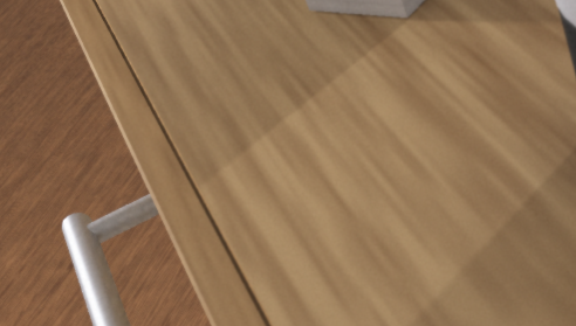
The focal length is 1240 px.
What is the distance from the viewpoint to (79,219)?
43.6 cm

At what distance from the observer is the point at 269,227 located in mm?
281

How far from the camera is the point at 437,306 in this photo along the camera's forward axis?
240mm

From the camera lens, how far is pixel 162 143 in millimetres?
361

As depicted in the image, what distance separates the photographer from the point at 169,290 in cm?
265.7

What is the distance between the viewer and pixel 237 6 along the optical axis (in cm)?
37.9

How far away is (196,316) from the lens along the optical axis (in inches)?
100.55

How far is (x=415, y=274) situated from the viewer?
0.250 metres
